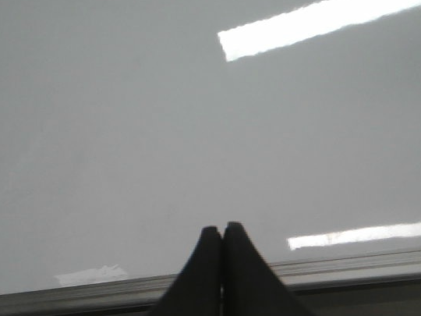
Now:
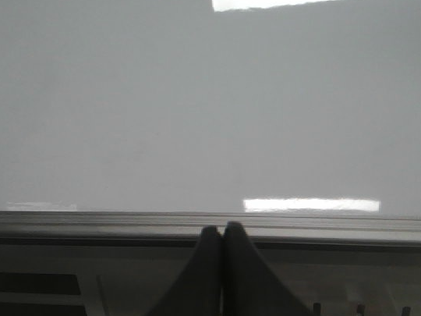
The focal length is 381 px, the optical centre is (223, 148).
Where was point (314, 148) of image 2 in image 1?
[337, 187]
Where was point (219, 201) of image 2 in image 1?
hidden
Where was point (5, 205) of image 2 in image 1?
[52, 283]
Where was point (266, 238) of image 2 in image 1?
[303, 285]
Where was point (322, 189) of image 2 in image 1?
[352, 227]
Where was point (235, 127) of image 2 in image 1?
[255, 177]
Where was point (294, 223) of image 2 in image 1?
[329, 266]
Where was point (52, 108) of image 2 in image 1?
[85, 184]
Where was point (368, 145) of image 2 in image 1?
[391, 176]
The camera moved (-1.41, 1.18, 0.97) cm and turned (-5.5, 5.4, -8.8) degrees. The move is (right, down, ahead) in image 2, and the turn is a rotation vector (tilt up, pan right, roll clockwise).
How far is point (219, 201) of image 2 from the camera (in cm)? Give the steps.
Match in image 1: hidden, so can't triangulate
Depth by eye ≈ 29.6 cm
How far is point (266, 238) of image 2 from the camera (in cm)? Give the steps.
Match in image 1: (303, 285)
Lens distortion: small
Corrected for the turn = (303, 285) rotated by (5.5, -5.4, 8.8) degrees = (246, 251)
Parallax in x = 246 - 266 = -20 px
Pixels from centre = 246 - 223 = 23 px
Depth = (focal length · move right - pixels from centre · move ahead) / parallax = (381 · (-1.41) - 23 · 0.97) / (-20) = (-537.21 - 22.31) / (-20) = -559.52 / (-20) = 28.0 cm
